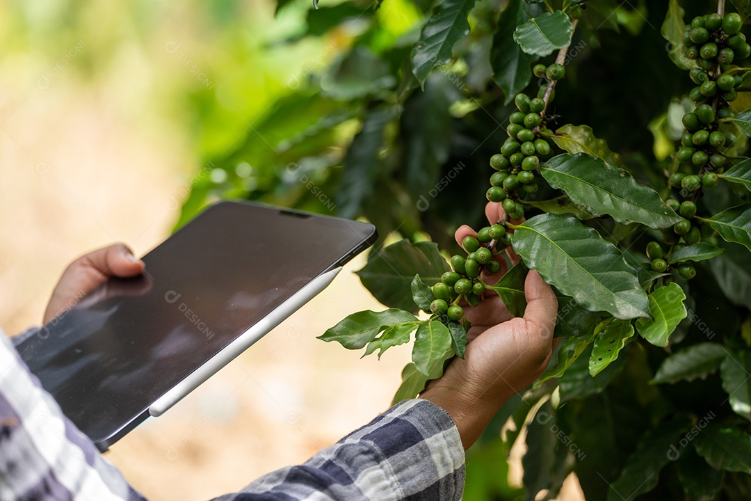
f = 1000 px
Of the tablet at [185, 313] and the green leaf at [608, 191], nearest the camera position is the green leaf.
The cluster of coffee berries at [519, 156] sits 0.64 m from the camera.
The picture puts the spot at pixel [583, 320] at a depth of 0.62 m.
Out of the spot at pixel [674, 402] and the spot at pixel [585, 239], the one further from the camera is the spot at pixel [674, 402].
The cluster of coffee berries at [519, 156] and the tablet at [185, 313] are 0.27 m apart.
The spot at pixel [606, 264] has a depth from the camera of 0.59 m.
